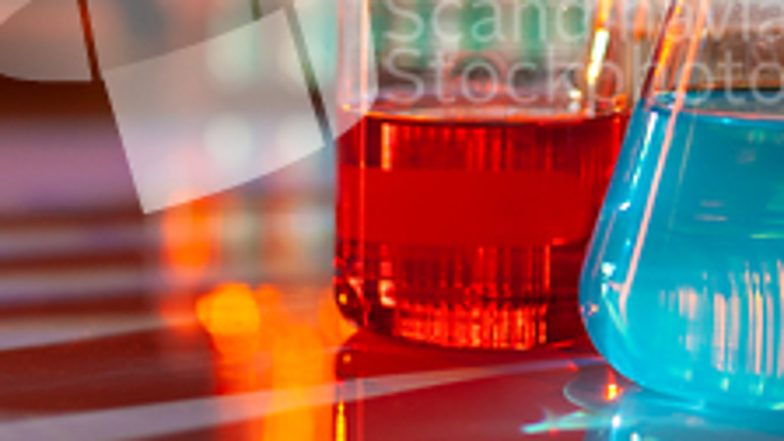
- The red liquid in beaker at [470, 225] is how far from the camera? Roughly is fine.
- approx. 577 mm
- What is the distance between the camera and point [551, 337]? Roughly is fine.
- approx. 590 mm
- Let me know whether point [768, 232] is farther from the camera than 200 mm. (yes/no)
- yes
- Point [442, 113] is how far from the camera? Roughly is fine.
- approx. 591 mm
- Give the depth of point [411, 232] relative to the camera. Roughly is fine.
- approx. 582 mm
